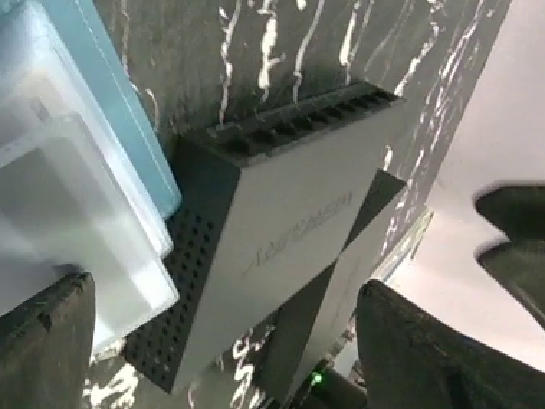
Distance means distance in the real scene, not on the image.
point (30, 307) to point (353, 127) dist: 0.176 m.
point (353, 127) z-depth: 0.262 m.
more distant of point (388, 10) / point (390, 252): Point (390, 252).
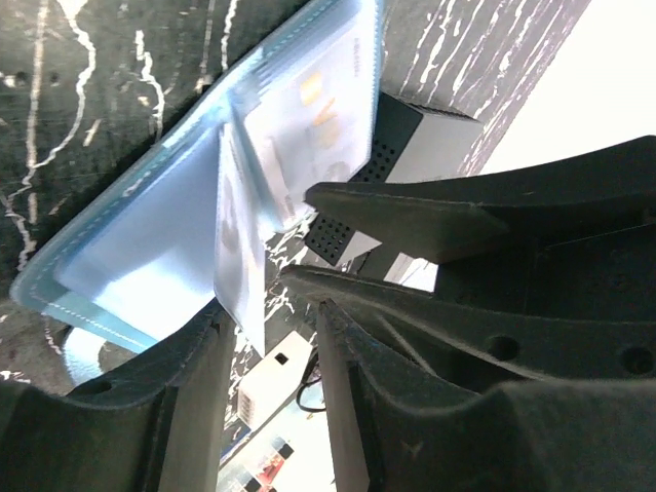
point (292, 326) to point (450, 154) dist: 0.187 m.
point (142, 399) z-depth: 0.060 m.
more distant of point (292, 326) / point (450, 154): Point (292, 326).
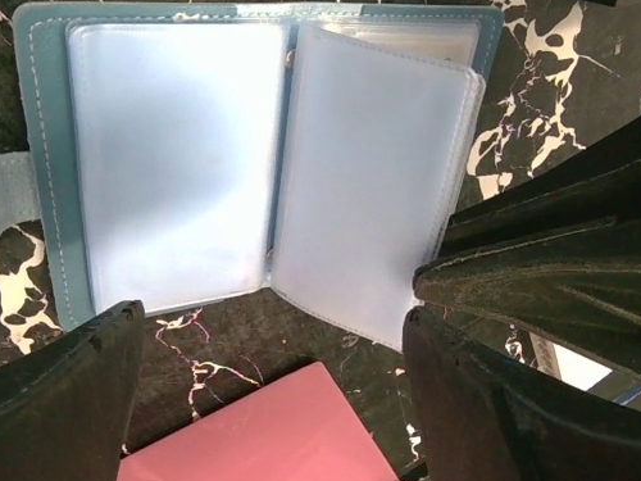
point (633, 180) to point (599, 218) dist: 0.012 m.
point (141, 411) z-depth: 0.225 m.
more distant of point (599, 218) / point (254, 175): Point (254, 175).
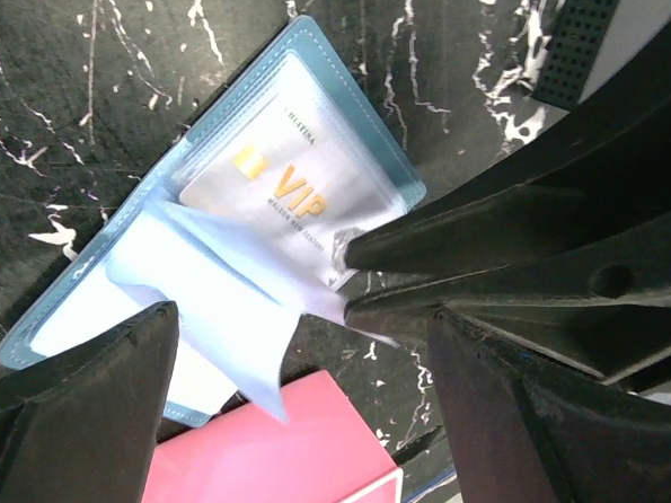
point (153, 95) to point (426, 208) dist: 0.095 m.
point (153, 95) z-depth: 0.152 m.
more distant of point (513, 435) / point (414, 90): Point (414, 90).
